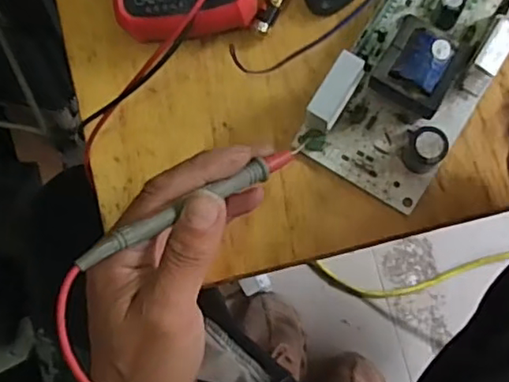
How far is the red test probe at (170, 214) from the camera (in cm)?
29.8
